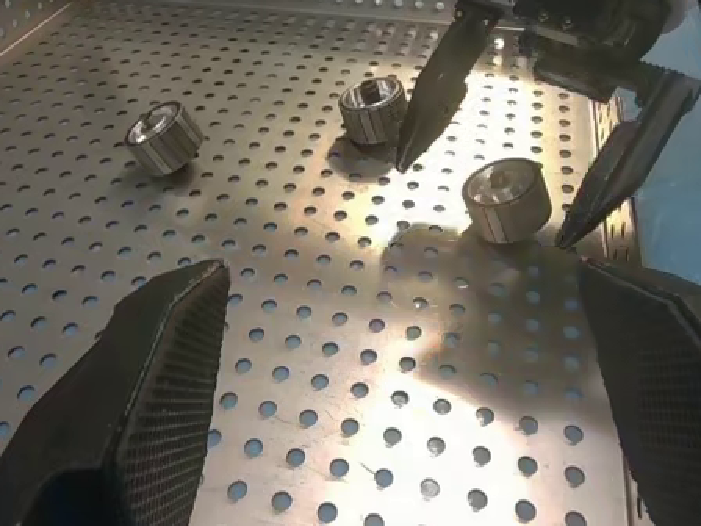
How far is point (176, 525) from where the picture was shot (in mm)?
77

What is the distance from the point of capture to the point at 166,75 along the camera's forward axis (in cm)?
39.0

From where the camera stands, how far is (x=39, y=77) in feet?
1.298

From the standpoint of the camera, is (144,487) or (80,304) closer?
(144,487)

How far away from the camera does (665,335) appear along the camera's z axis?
0.079m

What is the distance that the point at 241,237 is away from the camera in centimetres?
28.2

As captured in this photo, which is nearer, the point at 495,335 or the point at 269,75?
the point at 495,335

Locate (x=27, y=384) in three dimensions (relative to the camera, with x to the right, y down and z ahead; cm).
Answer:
(-12.1, 4.6, 22.9)

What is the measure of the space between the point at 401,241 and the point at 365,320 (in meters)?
0.047

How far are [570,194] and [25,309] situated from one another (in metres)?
0.249

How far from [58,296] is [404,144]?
0.553 ft

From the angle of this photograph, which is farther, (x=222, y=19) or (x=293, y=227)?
(x=222, y=19)

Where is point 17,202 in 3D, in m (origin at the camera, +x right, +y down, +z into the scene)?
(-0.169, -0.031, 0.306)

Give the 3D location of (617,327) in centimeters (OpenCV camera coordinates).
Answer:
(4.0, 1.0, 9.3)

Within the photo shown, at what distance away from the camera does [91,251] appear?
0.917 feet

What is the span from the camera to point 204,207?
0.976 ft

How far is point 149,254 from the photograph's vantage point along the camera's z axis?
276mm

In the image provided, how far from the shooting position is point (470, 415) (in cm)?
21.1

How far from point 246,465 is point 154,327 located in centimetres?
14.0

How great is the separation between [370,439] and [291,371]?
39 mm

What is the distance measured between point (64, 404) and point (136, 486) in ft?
0.039

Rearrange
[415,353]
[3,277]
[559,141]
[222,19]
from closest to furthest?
[415,353] < [3,277] < [559,141] < [222,19]

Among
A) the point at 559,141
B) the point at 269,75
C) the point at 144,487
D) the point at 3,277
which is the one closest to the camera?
the point at 144,487
